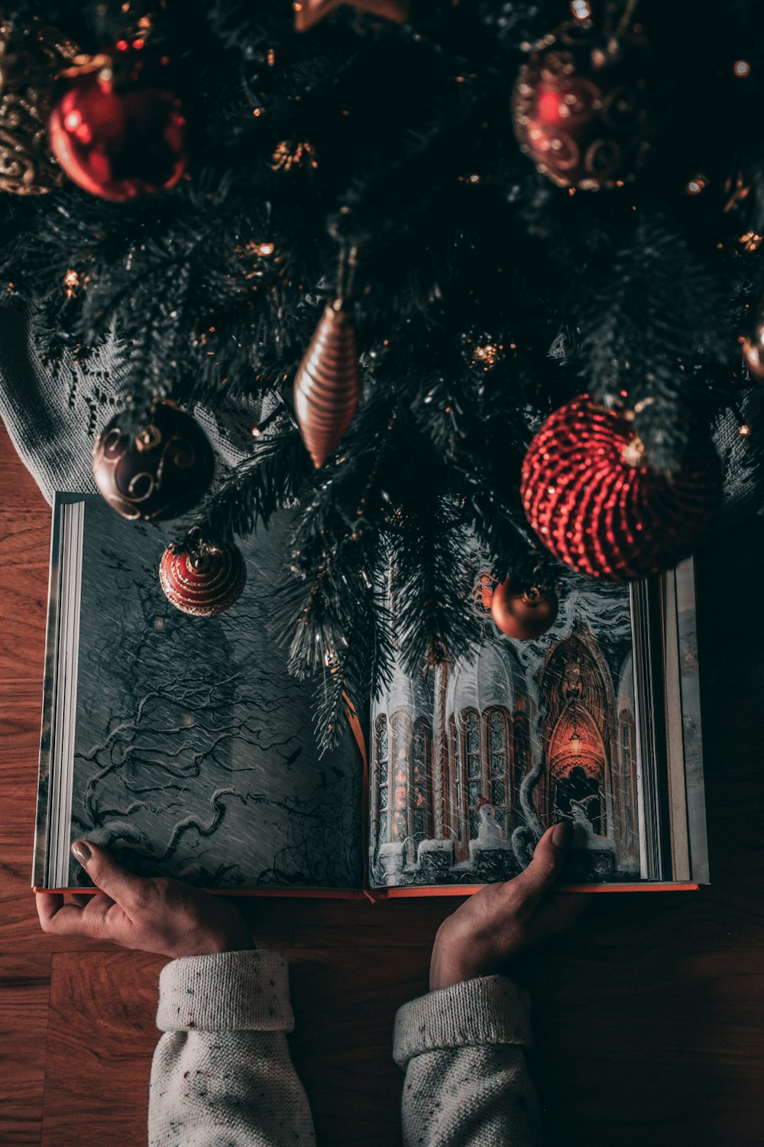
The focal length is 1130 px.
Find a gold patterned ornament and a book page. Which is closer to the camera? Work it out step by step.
Gold patterned ornament: pixel (590, 105), depth ≈ 45.0 cm
Book page: pixel (201, 731), depth ≈ 87.4 cm
Compare the depths: 45.0 < 87.4
Answer: gold patterned ornament
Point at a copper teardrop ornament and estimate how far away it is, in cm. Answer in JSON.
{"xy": [328, 385], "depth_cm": 50.3}
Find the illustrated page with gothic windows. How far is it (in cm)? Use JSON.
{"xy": [511, 752], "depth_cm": 85.6}
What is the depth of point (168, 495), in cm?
57.0
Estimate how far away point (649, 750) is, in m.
0.848
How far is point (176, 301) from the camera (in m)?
0.529
